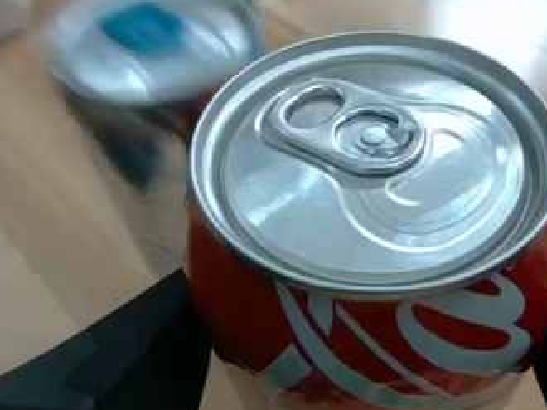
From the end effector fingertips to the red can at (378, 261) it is 3.9 centimeters.
